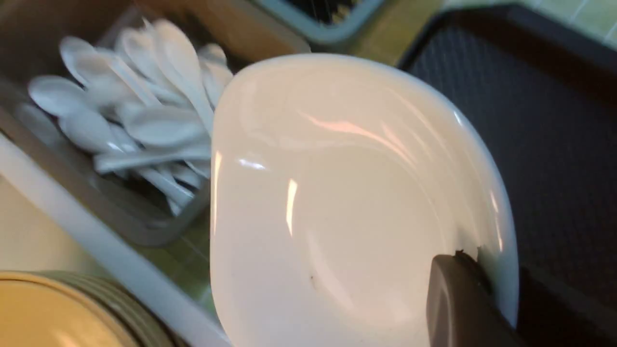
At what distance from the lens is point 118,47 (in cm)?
46.8

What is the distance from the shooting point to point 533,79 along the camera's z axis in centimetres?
45.7

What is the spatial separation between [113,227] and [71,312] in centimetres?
9.2

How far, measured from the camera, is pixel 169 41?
0.467m

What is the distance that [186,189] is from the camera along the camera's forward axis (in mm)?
446

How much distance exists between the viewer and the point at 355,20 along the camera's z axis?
403mm

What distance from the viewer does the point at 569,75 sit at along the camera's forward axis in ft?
1.467

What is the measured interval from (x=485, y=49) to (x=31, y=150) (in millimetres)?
451

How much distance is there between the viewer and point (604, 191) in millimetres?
411

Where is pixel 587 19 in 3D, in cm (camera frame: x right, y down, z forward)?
(29.9, -17.3, 47.1)

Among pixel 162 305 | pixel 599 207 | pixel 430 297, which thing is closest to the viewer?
pixel 430 297

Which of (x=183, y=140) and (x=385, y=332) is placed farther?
(x=183, y=140)

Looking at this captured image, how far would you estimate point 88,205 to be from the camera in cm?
35.2

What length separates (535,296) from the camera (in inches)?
3.92

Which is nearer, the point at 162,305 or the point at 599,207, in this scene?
the point at 162,305

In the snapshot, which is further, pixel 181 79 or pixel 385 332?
pixel 181 79

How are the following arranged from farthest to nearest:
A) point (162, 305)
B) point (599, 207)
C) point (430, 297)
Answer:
1. point (599, 207)
2. point (162, 305)
3. point (430, 297)

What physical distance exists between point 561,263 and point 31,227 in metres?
0.537

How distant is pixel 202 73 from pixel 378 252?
0.369 m

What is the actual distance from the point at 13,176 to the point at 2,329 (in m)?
0.115

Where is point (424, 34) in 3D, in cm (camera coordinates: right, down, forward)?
(12.5, -15.8, 47.8)

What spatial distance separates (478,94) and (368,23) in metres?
0.139

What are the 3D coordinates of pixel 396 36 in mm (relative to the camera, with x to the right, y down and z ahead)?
(98, -162, 497)
